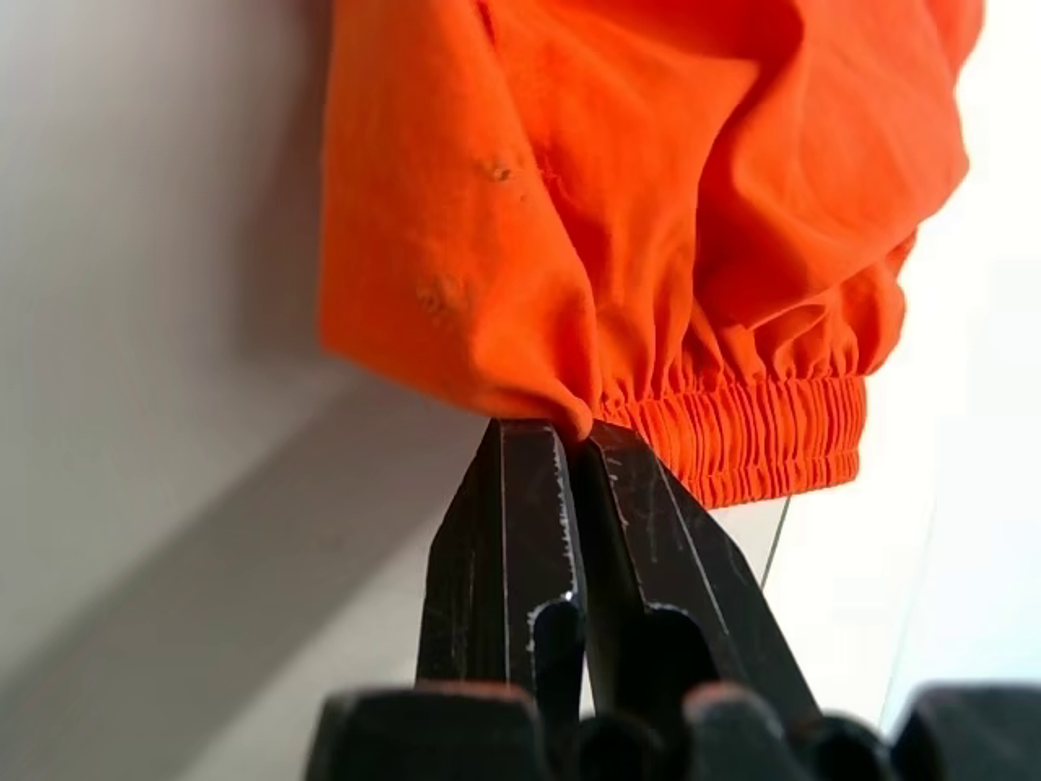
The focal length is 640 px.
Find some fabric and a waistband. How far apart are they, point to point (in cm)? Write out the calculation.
Fabric: at (638, 215), depth ≈ 9.7 cm
Waistband: at (775, 438), depth ≈ 12.0 cm
Offset across the image ≈ 4.7 cm
Depth offset = 12.0 − 9.7 = 2.3 cm
Straight-line distance = √(offset across the image² + depth offset²) = √(4.7² + 2.3²) = 5.2 cm
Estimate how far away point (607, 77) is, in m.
0.094
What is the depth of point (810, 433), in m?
0.126
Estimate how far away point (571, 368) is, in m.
0.082
